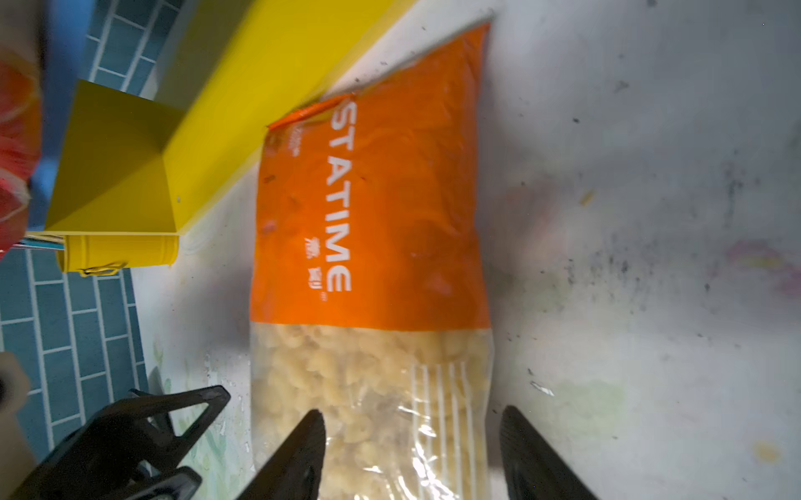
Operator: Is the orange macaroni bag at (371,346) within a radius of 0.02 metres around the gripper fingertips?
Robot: No.
